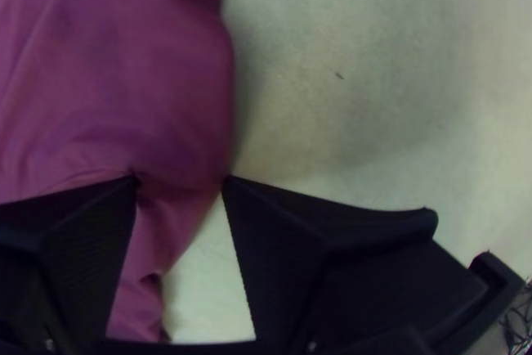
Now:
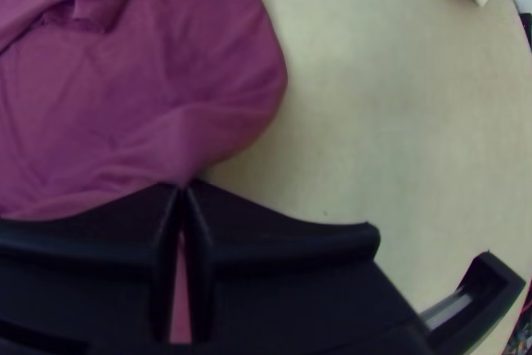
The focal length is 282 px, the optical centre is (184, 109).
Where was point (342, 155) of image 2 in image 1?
out of view
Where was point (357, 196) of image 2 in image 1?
[387, 34]
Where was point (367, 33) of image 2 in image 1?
out of view
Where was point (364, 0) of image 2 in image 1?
out of view
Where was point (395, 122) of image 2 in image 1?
out of view
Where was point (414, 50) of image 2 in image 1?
out of view
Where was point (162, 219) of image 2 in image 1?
on the gripper
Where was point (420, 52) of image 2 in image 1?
out of view
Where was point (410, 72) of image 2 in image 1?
out of view
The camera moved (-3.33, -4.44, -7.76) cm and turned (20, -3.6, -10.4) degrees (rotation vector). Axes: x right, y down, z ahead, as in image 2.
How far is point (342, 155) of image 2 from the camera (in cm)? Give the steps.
Same point in image 1: out of view, so can't triangulate
Estimated depth ≈ 16.9 cm
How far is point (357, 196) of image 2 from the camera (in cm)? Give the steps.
Same point in image 1: (387, 34)
Lens distortion: too large to triangulate
Estimated depth ≈ 16.0 cm
